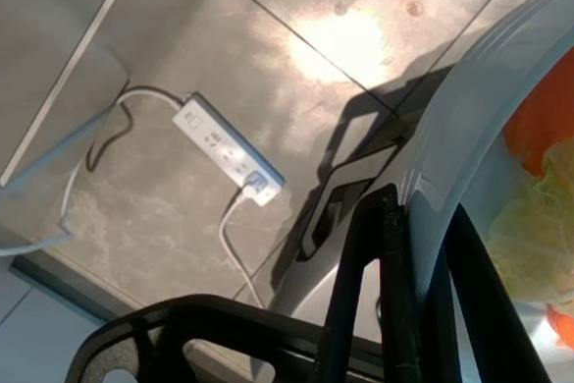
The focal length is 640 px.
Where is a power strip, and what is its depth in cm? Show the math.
Location: (201, 122)
Edges: (183, 105), (276, 195)
Apparent span = sqrt((276 - 183)^2 + (195 - 105)^2) = 129 px
Physical span ≈ 21.1 cm
Depth = focal length * physical span / apparent span = 640 * 21.1 / 129 = 104.7 cm
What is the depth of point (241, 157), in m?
1.056
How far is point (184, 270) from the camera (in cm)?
119.2
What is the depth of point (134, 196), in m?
1.125
